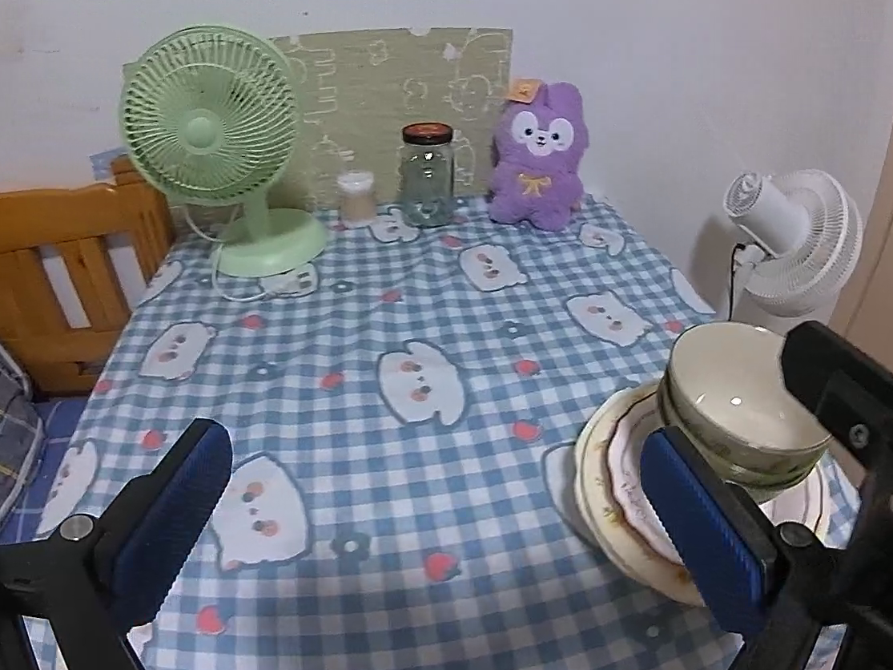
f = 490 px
Prompt: With fake shallow focus locked on the nearest part of the scene, which of the white fan at <803, 226> or the green desk fan at <207, 99> would look softer?
(1) the green desk fan
(2) the white fan
Response: 2

Prompt: After turning the image a quarter turn counterclockwise, would the green desk fan at <207, 99> sit above or below the white fan at <803, 226>?
(1) above
(2) below
Response: 2

Prompt: In a depth map where nearer surfaces are rendered brighter, which of the green desk fan at <207, 99> or the purple plush at <541, 139> would appear darker?
(1) the purple plush
(2) the green desk fan
Response: 1

Prompt: Does a push to the right in the image carry the green desk fan at <207, 99> toward or away from the purple plush at <541, 139>?
(1) away from
(2) toward
Response: 2

Prompt: If you pan a magnifier downward starting at the photo's top edge, which of the white fan at <803, 226> or the green desk fan at <207, 99> does it pass over first?
(1) the white fan
(2) the green desk fan
Response: 2

Prompt: Would a gripper nudging the white fan at <803, 226> straight to the image's closest side edge push it right or left?
(1) left
(2) right
Response: 2

